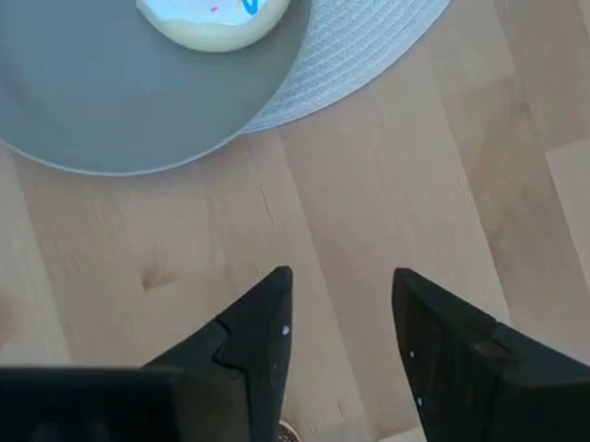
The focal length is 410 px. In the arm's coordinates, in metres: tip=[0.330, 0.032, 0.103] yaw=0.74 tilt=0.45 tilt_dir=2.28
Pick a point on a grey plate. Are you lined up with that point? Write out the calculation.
Grey plate: pixel (69, 115)
Spot straight below the gripper: (323, 280)
Offset right in the image ≈ -0.131 m
Offset up in the image ≈ 0.084 m
Image right, in the arm's axes = (cos(yaw), sin(yaw)) = (cos(0.74), sin(0.74)) = (0.738, 0.674)
Image up, in the arm's axes = (-sin(yaw), cos(yaw)) = (-0.674, 0.738)
Move = offset right × image right + offset up × image up = -0.131 × (0.738, 0.674) + 0.084 × (-0.674, 0.738) = (-0.153, -0.026) m
Target = tip + move = (0.330, 0.032) + (-0.153, -0.026) = (0.177, 0.006) m
Distance to move = √((-0.153)² + (-0.026)²) = 0.155 m
Lined up (within 0.02 m)? 0.155 ≥ 0.02, so no
